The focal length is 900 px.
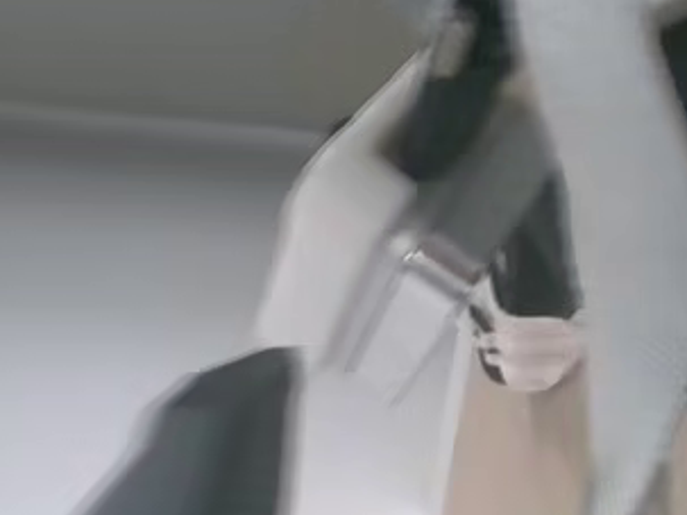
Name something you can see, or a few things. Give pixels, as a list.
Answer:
- loose white strap (608,178)

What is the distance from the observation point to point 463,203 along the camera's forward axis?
0.156 metres

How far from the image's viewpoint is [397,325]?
161 millimetres

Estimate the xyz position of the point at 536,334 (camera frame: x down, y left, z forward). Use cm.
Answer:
(4.1, -10.3, 47.0)

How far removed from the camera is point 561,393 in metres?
0.550

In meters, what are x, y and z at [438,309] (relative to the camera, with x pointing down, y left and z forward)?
(0.009, -0.017, 0.159)

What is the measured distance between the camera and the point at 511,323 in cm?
46.5

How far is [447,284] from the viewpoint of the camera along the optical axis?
157 mm

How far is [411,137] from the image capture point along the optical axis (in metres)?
0.156

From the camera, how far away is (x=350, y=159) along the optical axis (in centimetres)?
15.6

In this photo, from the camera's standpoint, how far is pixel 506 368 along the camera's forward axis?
0.513 m
